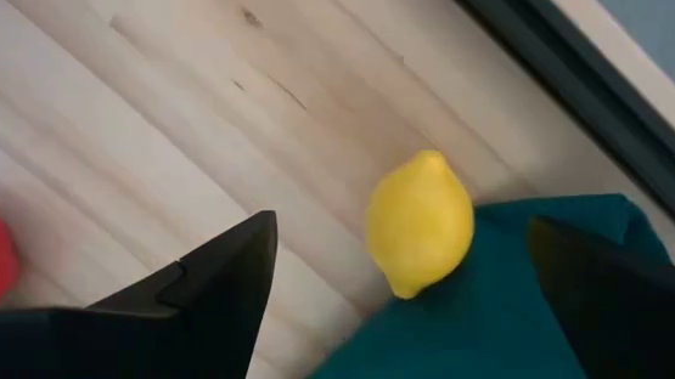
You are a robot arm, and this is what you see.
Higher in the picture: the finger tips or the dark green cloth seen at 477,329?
the finger tips

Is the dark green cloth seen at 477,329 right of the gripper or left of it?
right

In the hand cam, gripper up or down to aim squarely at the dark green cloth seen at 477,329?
down

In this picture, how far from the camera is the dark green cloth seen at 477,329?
about 6.0 inches

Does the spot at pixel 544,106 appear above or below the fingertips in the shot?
above

